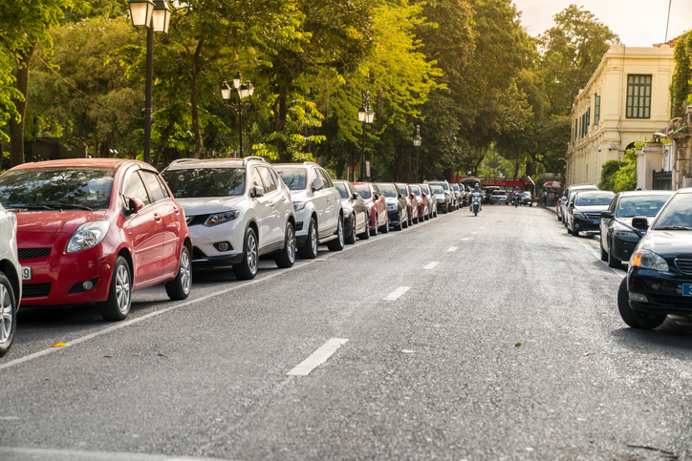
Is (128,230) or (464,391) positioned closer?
(464,391)

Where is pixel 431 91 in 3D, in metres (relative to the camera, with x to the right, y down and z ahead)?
(5.09, -8.31, 50.78)

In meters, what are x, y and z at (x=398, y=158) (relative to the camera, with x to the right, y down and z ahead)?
(3.25, -4.47, 53.22)

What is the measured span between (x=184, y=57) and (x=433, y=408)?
19.9 m

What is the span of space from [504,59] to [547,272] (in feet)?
151

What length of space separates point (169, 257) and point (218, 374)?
4162mm

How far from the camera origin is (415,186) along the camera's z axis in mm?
38094

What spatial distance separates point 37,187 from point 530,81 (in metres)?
68.2

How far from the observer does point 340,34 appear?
2627 cm

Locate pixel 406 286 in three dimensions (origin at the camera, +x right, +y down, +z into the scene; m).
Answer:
(0.83, 0.77, 11.70)

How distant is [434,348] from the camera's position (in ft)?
23.5

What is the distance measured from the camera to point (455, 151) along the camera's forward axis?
179ft

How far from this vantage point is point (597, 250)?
20.4m

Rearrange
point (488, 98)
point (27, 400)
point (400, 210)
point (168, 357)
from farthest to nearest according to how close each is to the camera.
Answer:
point (488, 98) > point (400, 210) > point (168, 357) > point (27, 400)

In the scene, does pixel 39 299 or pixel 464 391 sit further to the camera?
pixel 39 299

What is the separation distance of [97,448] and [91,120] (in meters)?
36.8

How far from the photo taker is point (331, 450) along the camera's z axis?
432 centimetres

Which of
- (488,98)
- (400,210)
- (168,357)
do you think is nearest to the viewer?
(168,357)

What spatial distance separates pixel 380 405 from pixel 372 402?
8 cm

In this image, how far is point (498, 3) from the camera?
57.7 m

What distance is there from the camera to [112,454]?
4223mm

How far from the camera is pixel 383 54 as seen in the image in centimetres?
3984

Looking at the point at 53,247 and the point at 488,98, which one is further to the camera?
the point at 488,98
